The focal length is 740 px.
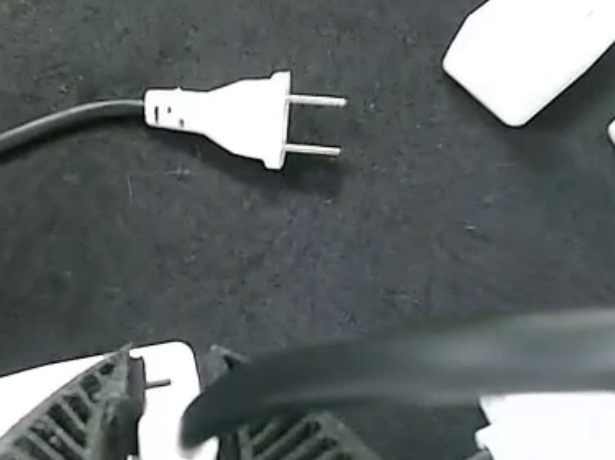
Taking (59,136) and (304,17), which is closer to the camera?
(59,136)

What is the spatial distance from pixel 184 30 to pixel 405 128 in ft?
0.224

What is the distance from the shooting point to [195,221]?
191 mm

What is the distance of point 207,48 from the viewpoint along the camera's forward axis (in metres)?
0.212

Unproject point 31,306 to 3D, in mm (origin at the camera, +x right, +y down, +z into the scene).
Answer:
(-67, 19, 176)

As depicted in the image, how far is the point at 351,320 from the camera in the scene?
0.610 feet

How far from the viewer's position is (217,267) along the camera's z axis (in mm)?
186

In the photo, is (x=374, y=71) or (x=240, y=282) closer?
(x=240, y=282)

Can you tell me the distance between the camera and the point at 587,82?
0.224 meters

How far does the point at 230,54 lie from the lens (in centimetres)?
21.2

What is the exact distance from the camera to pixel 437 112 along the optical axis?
0.213 m

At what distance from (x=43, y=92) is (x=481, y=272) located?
0.412 feet

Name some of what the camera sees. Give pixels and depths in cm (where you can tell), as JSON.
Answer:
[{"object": "loose plug", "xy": [235, 117], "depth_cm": 19.0}, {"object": "thick black cord", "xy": [414, 357]}, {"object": "white block", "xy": [20, 401]}]

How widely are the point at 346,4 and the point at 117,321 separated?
0.115 meters

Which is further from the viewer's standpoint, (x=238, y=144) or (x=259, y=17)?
(x=259, y=17)

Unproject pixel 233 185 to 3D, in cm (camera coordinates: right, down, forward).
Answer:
(-1.9, -1.2, 19.6)

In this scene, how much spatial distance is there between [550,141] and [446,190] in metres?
0.034

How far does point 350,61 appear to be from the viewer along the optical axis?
8.51 inches
